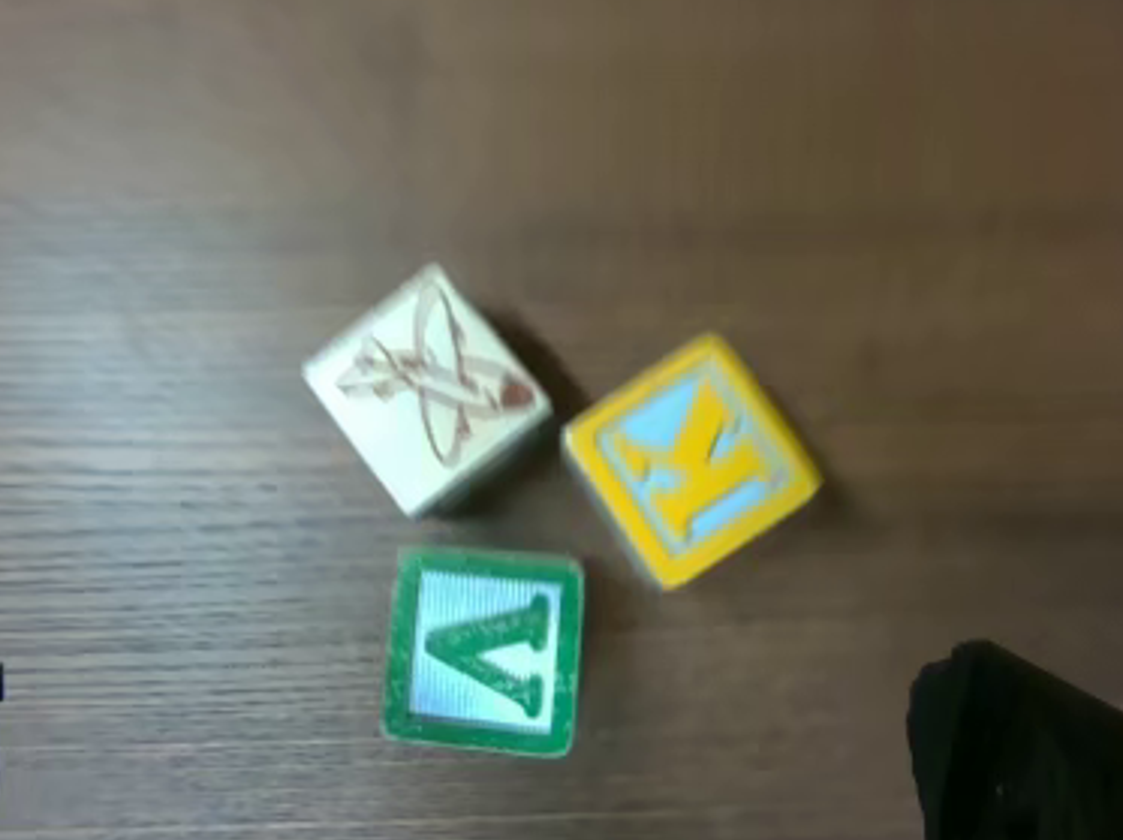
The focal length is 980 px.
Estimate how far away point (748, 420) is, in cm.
15.3
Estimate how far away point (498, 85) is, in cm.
19.9
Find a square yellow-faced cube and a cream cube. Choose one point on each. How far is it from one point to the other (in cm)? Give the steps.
Square yellow-faced cube: at (687, 453), depth: about 15.3 cm
Cream cube: at (419, 380), depth: about 15.9 cm
Offset across the image: about 4.4 cm
Depth offset = 15.9 - 15.3 = 0.6 cm
Total distance = sqrt(offset across the image^2 + depth offset^2) = sqrt(4.4^2 + 0.6^2) = 4.4 cm
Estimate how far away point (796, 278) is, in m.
0.19
